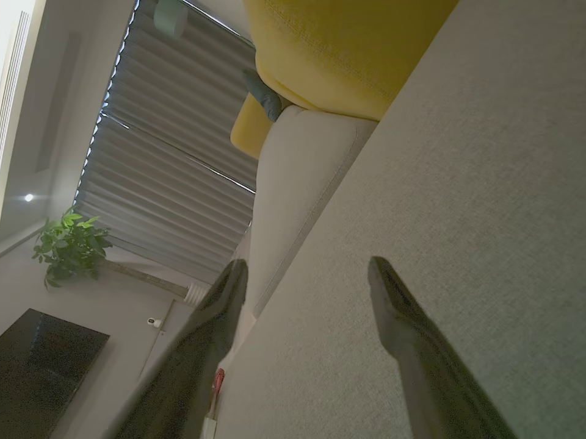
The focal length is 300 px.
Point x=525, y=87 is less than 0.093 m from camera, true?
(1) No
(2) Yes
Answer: 1
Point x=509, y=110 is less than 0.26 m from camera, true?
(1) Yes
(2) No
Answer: 1
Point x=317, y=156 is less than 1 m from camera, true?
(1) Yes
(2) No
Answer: 1
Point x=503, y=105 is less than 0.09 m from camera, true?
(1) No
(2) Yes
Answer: 1
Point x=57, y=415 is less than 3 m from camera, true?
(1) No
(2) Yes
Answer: 2
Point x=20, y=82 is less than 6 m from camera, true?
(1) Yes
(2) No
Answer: 1
